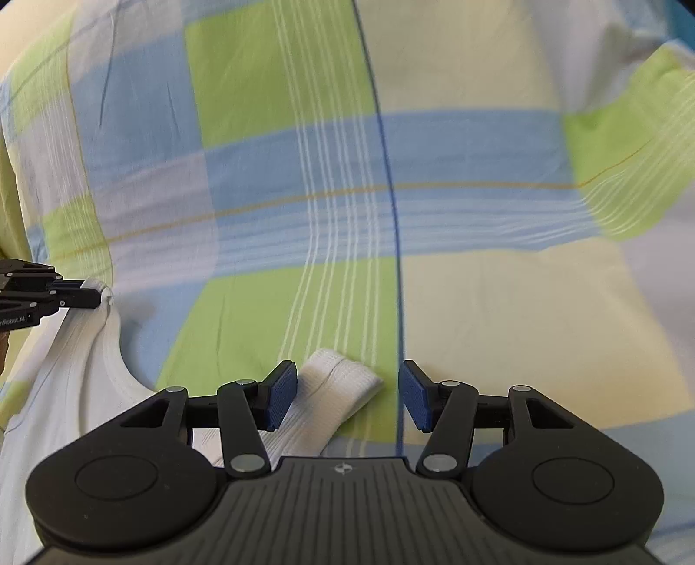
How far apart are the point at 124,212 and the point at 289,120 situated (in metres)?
0.226

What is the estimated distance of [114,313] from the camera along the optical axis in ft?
0.687

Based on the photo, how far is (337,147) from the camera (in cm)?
27.7

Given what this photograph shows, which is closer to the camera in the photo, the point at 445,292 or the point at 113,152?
the point at 445,292

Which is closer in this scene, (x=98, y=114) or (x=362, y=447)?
(x=362, y=447)

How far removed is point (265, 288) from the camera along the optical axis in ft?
0.766

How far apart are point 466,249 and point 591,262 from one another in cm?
9.3

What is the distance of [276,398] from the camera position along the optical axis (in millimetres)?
102

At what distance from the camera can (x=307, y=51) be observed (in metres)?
0.240

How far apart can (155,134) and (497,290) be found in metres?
0.354

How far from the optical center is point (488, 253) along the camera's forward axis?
208mm

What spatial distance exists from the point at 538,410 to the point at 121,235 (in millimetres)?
427

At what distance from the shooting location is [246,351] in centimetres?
19.0

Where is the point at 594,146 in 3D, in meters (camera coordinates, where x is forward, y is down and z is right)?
(0.209, -0.134, 0.230)

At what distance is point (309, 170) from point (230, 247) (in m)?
0.103

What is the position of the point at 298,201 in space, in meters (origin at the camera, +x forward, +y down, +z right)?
(0.292, -0.085, -0.043)

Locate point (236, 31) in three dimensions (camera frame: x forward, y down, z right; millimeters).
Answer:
(228, -257, -106)

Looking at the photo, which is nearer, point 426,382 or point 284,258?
point 426,382

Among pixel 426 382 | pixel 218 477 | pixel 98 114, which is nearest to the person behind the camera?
pixel 218 477

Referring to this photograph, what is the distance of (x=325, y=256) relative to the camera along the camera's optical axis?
0.812 ft

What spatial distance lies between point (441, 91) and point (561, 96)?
11.7 centimetres

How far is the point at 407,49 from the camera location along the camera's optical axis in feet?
0.748

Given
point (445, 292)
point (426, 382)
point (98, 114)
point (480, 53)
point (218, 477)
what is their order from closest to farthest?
point (218, 477) < point (426, 382) < point (445, 292) < point (480, 53) < point (98, 114)
